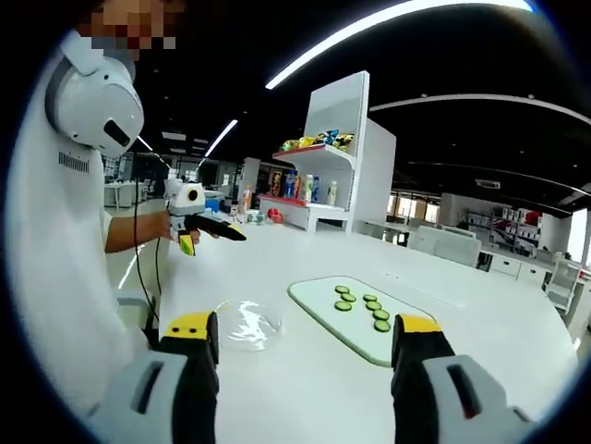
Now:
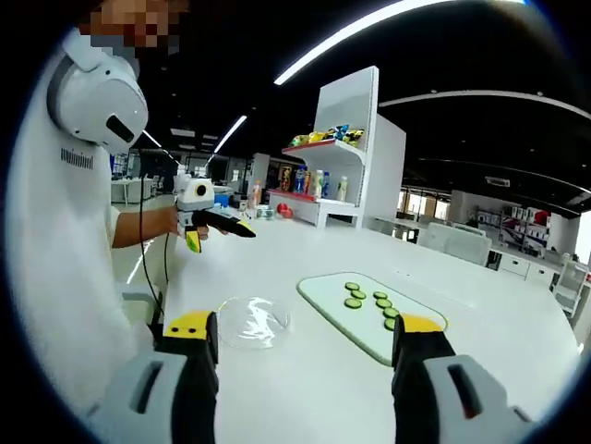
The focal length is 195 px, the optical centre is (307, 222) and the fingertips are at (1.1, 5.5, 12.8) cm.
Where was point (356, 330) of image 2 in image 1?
[347, 332]
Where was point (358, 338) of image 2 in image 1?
[349, 339]
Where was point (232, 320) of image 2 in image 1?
[224, 323]
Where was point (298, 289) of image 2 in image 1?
[289, 292]
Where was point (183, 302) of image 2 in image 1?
[176, 306]
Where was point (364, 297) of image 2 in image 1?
[354, 300]
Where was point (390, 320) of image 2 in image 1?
[380, 322]
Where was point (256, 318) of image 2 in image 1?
[248, 321]
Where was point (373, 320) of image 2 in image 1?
[363, 322]
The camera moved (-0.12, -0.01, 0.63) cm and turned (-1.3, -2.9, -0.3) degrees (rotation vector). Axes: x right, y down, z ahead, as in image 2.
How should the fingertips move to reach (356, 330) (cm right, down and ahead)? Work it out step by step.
Match in image 1: (347, 332)
Lens distortion: too large to triangulate
Estimated depth ≈ 25.6 cm
Right of the camera ≈ 7.5 cm
Down from the camera ≈ 16.3 cm
From the fingertips = (right, down, depth) - fingertips = (7.5, 16.3, 25.6) - (1.1, 5.5, 12.8) = (6.4, 10.8, 12.8) cm
Between the fingers? no
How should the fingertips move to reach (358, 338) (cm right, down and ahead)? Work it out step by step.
Match in image 1: (349, 339)
Lens distortion: too large to triangulate
Estimated depth ≈ 23.9 cm
Right of the camera ≈ 7.4 cm
Down from the camera ≈ 16.6 cm
From the fingertips = (right, down, depth) - fingertips = (7.4, 16.6, 23.9) - (1.1, 5.5, 12.8) = (6.3, 11.1, 11.1) cm
Between the fingers? no
